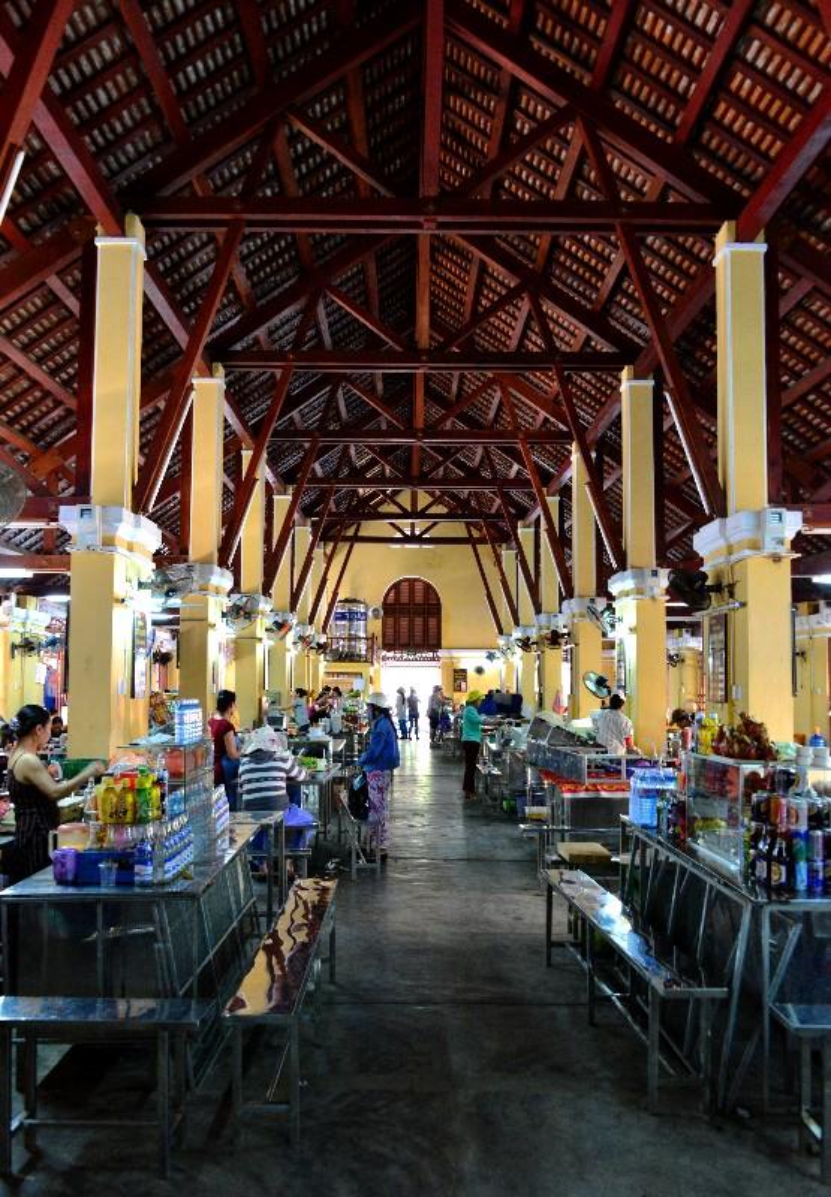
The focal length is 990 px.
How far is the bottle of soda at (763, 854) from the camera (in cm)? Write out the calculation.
Opposite edges: (765, 827), (760, 887)
True size: about 26.7 cm
Apparent size = sqrt((765 - 760)^2 + (887 - 827)^2) = 60 px
Distance from the camera = focal length * true size / apparent size = 990 * 26.7 / 60 = 440.6 cm
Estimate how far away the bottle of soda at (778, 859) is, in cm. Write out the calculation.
Opposite edges: (780, 833), (777, 893)
True size: about 26.3 cm
Apparent size = sqrt((780 - 777)^2 + (893 - 833)^2) = 60 px
Distance from the camera = focal length * true size / apparent size = 990 * 26.3 / 60 = 433.9 cm
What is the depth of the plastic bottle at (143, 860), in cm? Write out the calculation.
Opposite edges: (143, 841), (143, 885)
True size: about 20.3 cm
Apparent size = 885 - 841 = 44 px
Distance from the camera = focal length * true size / apparent size = 990 * 20.3 / 44 = 456.8 cm
